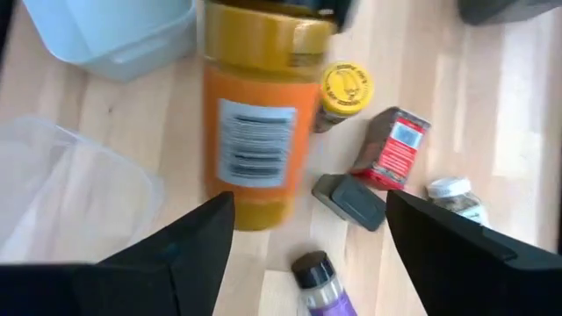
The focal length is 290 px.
| gap fingertips the yellow jar at x=348, y=87 | 16.9 centimeters |
| Wrist image vertical direction from the gripper axis for the purple-labelled jar at x=325, y=295 | down |
| lens-to-purple-labelled jar at x=325, y=295 distance | 29.6 centimeters |
